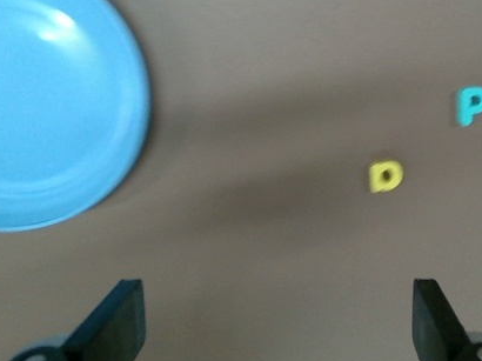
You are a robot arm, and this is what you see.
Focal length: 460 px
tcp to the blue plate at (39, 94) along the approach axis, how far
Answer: about 17.1 cm
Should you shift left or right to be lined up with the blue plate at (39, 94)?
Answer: left
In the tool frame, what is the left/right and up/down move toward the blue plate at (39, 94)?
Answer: 18.6 cm left, then 6.4 cm up
